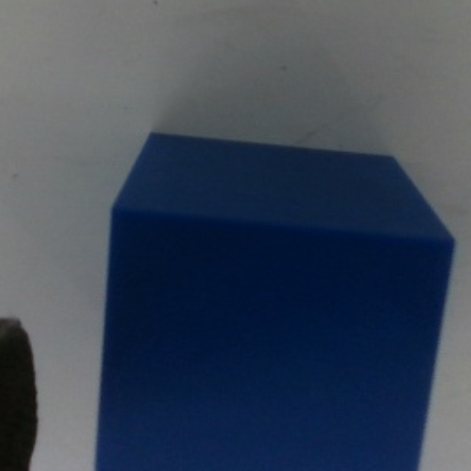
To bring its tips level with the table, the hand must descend 4.9cm.
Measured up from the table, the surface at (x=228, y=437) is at 4.8cm.
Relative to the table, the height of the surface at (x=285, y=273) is 4.8cm.
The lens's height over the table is 15.5cm.
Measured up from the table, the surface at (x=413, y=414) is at 4.8cm.
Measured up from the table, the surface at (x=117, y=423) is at 4.9cm.
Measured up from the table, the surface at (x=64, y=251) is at 0.0cm.
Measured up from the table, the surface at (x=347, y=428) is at 4.9cm.
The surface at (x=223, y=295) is 4.8cm above the table.
